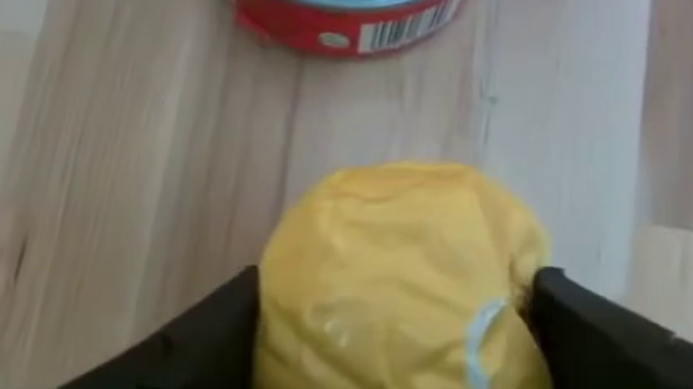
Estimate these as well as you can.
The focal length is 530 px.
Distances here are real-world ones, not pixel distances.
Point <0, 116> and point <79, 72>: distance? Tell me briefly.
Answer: The distance from point <0, 116> to point <79, 72> is 25 millimetres.
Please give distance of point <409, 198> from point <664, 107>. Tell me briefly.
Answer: The distance from point <409, 198> to point <664, 107> is 108 millimetres.
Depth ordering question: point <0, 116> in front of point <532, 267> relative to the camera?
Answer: no
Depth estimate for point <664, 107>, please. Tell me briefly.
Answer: The camera sees point <664, 107> at a depth of 153 millimetres.
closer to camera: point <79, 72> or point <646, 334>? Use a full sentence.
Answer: Comparing how far point <79, 72> and point <646, 334> are from the camera, the nearer is point <646, 334>.
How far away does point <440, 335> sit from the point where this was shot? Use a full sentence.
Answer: In this image, the depth of point <440, 335> is roughly 75 millimetres.
